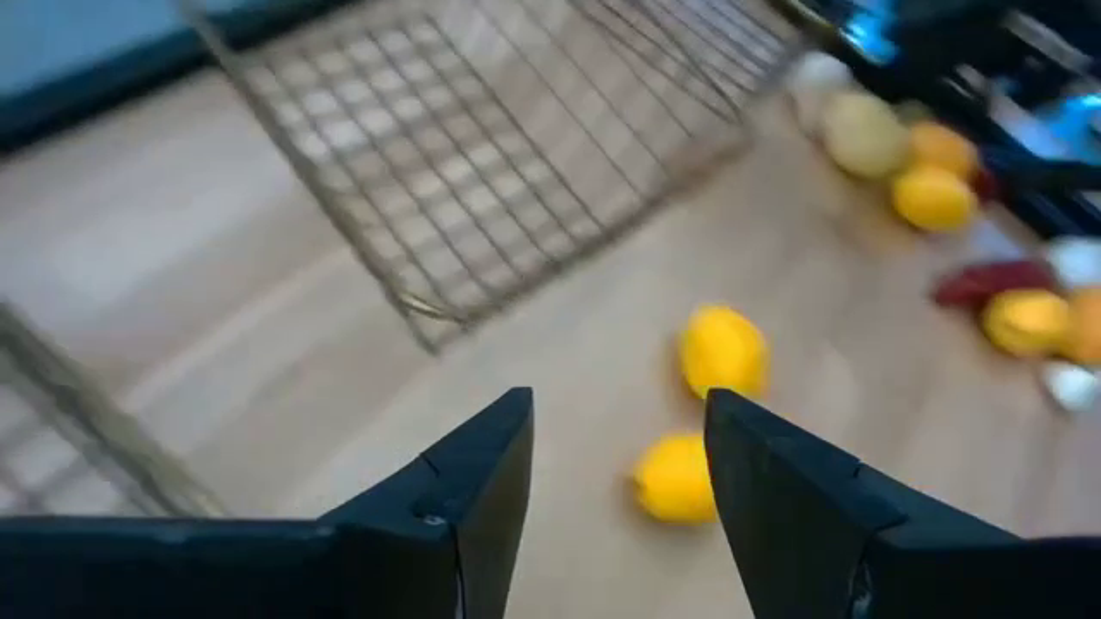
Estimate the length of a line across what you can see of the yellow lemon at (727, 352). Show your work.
Physical size ≈ 5.5 cm
Endpoints: (680, 352), (766, 352)
Size in the image = 766 - 680 = 86 px
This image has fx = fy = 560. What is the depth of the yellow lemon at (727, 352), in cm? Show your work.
Distance from the camera = focal length · physical size / size in the image = 560 · 5.5 / 86 = 35.8 cm
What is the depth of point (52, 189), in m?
0.306
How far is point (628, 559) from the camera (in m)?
0.321
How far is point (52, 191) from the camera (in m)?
0.305
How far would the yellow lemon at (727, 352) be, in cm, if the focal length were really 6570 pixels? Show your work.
Distance from the camera = focal length · physical size / size in the image = 6570 · 5.5 / 86 = 420.2 cm
